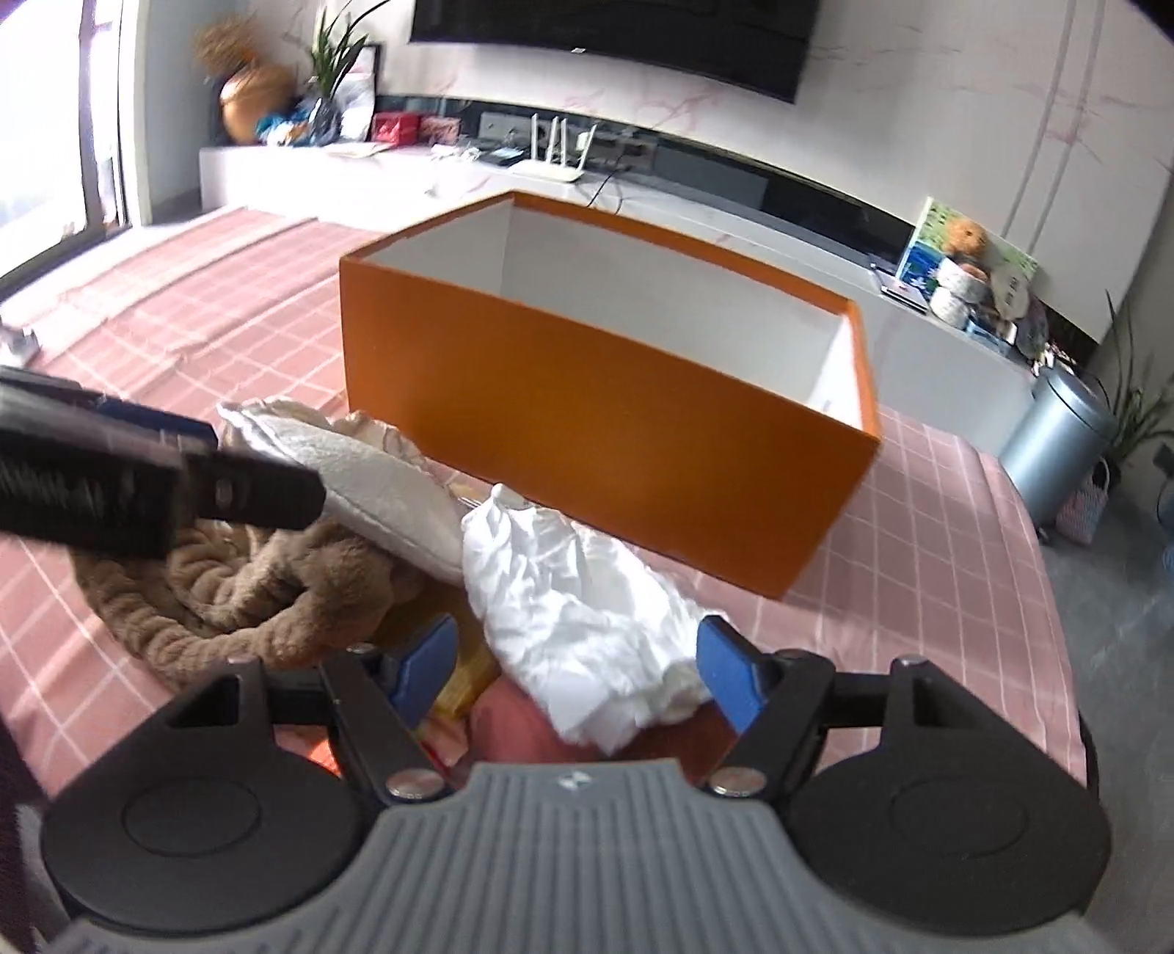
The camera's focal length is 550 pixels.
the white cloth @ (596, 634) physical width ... 10.8 centimetres
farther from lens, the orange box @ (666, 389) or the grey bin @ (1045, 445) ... the grey bin
